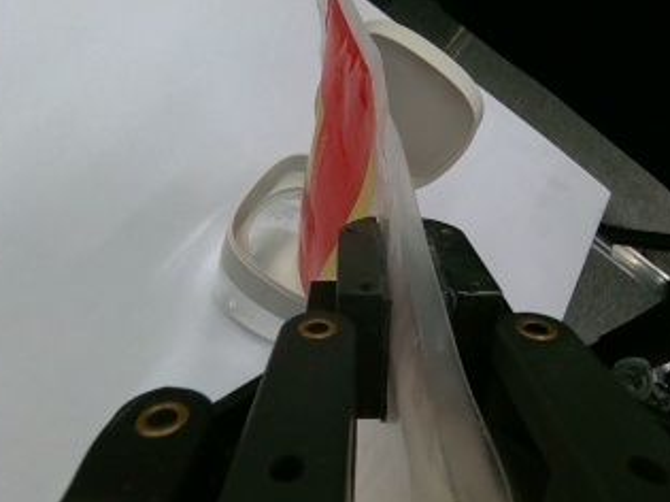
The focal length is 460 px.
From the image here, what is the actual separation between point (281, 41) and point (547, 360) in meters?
0.389

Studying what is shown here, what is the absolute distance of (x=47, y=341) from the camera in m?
0.270

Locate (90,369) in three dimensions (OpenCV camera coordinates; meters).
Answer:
(-0.141, 0.068, 0.271)

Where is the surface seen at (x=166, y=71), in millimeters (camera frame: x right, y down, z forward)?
(-127, -136, 353)

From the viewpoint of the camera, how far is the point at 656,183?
53.00 inches

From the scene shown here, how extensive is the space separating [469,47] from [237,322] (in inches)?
50.11

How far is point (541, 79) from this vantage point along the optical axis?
111.8cm

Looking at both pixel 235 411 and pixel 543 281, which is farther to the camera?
pixel 543 281

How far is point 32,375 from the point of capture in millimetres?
262

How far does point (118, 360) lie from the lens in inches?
10.89

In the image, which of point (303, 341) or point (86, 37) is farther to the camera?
point (86, 37)

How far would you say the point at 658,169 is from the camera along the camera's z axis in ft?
3.547

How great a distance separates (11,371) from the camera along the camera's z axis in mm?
260

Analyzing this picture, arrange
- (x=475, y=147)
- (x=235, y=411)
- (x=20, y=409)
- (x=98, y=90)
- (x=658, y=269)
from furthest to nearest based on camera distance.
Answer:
(x=658, y=269) > (x=475, y=147) > (x=98, y=90) > (x=20, y=409) > (x=235, y=411)

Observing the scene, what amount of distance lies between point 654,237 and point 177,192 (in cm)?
126.2

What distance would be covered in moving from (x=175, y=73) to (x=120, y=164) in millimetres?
88

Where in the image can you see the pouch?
[354, 135]

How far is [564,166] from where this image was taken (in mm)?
433

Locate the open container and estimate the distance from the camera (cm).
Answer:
(266, 245), 23.5 cm
